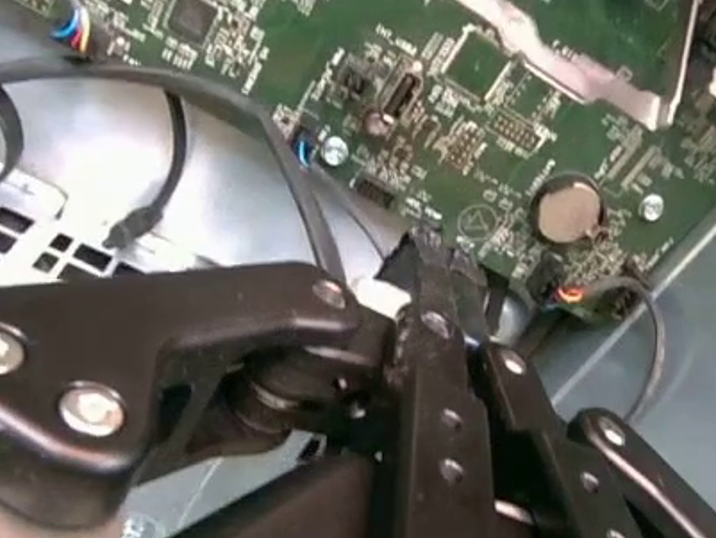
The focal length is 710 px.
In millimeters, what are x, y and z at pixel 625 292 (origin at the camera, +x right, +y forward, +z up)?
(88, 230, -8)

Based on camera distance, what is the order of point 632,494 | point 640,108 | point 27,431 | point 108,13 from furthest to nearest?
point 108,13 → point 640,108 → point 632,494 → point 27,431

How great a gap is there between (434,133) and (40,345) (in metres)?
0.157

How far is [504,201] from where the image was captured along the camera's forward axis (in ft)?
0.729

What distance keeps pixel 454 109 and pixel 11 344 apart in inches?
6.29

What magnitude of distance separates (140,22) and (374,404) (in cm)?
14.1

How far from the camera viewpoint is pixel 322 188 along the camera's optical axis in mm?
233

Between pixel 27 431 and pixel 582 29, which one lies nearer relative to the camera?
pixel 27 431

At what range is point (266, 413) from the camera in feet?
0.353

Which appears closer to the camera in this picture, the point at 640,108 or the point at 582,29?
the point at 640,108

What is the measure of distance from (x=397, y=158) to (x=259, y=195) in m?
0.049

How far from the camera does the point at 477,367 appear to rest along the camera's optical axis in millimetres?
128

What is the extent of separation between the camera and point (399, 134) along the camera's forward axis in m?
0.212

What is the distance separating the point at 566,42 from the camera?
0.199m

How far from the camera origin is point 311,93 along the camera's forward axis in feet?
0.677

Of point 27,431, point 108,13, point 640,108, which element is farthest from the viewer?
point 108,13

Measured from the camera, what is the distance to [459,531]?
7.2 centimetres

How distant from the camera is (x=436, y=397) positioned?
0.094 metres

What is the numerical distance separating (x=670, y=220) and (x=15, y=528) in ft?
0.693

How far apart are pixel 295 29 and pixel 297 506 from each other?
154 mm

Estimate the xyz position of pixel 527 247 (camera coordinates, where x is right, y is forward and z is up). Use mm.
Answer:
(55, 230, 7)

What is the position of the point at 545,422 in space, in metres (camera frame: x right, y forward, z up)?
(0.030, 0.113, -0.025)

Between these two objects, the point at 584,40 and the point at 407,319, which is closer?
the point at 407,319
